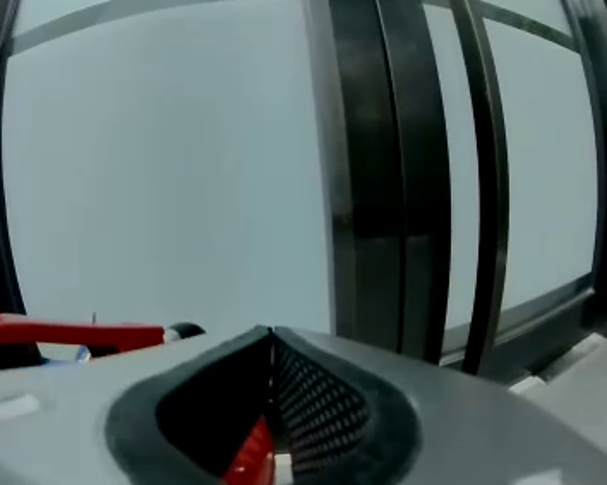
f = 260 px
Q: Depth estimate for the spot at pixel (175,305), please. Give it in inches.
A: Around 14.9 in
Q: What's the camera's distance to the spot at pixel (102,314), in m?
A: Around 0.362 m
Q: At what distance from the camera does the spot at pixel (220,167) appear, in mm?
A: Around 343 mm
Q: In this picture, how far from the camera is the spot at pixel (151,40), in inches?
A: Around 11.1 in
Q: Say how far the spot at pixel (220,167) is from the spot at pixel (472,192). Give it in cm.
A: Around 42.5 cm
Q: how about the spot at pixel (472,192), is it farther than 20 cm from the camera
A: Yes
